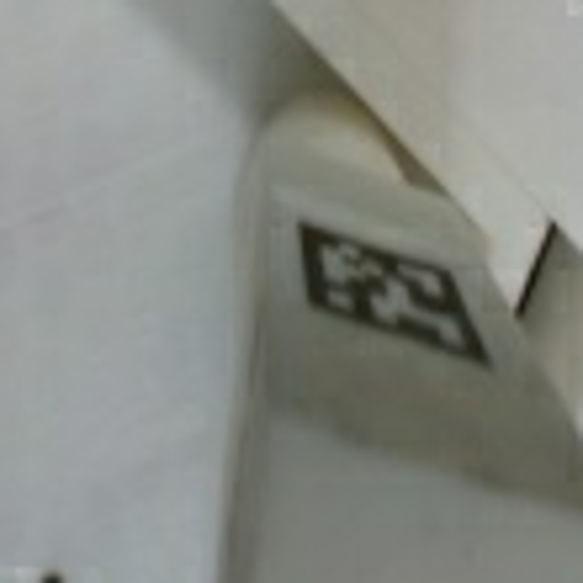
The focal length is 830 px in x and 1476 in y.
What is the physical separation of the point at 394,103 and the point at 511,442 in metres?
0.06

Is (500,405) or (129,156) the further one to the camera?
(129,156)

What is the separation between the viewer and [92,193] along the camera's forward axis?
158 millimetres

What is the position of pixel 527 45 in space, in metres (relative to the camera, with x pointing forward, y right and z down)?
(0.130, 0.037, -0.022)

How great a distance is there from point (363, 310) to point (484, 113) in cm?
5.3

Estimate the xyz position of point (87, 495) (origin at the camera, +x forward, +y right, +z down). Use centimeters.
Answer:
(16.8, -4.0, 2.3)

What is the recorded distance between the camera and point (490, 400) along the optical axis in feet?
0.26

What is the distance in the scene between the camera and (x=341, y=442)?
6.5 cm

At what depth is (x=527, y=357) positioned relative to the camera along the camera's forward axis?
91mm

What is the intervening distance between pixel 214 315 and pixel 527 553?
0.10 meters

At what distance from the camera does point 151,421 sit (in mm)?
167

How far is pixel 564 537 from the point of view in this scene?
0.217ft

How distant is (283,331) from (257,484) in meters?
0.01

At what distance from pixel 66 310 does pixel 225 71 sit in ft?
0.13

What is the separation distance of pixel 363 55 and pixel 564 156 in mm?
34

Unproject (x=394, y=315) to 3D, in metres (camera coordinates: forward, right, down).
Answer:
(0.090, 0.011, 0.001)

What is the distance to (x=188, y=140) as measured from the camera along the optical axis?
0.16 meters

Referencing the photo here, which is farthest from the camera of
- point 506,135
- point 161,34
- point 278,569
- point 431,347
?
point 161,34

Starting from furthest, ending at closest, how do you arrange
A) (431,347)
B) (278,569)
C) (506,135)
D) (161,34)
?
(161,34), (506,135), (431,347), (278,569)

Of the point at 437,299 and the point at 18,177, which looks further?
the point at 18,177

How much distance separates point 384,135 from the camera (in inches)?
5.42

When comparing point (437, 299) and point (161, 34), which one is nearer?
point (437, 299)

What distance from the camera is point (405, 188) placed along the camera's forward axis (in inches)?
5.25
